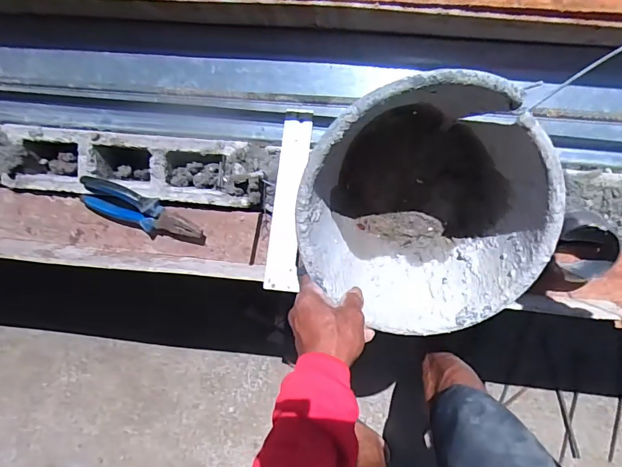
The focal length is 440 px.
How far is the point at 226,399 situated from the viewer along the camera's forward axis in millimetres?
1159

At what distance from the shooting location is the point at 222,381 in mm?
1158

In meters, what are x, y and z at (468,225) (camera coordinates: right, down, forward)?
(0.211, -0.010, 0.579)

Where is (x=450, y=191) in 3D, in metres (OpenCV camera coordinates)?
(0.189, -0.056, 0.585)

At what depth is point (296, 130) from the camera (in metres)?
0.617

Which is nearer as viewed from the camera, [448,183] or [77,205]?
[448,183]

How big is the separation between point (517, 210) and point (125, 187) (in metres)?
0.528

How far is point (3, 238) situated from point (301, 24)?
56.9 cm

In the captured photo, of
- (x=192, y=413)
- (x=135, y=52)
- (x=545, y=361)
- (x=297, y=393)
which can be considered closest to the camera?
(x=297, y=393)

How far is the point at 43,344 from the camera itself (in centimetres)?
119.0

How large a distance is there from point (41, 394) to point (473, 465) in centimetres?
115.7

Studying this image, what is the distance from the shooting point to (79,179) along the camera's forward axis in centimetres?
65.3

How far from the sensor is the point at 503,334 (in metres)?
1.041

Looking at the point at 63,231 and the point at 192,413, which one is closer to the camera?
the point at 63,231

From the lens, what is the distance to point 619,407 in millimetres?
1039

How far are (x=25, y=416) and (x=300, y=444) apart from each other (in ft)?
3.930

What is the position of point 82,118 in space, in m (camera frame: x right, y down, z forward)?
(-0.340, -0.171, 0.655)

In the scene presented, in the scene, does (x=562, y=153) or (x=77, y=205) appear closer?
(x=562, y=153)

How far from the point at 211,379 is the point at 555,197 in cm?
99.7

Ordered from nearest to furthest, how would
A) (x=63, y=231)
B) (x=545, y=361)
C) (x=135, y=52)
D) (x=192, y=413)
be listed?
(x=135, y=52), (x=63, y=231), (x=545, y=361), (x=192, y=413)

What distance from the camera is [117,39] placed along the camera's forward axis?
627mm

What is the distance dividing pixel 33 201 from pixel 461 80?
0.651m

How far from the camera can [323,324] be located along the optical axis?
425 millimetres
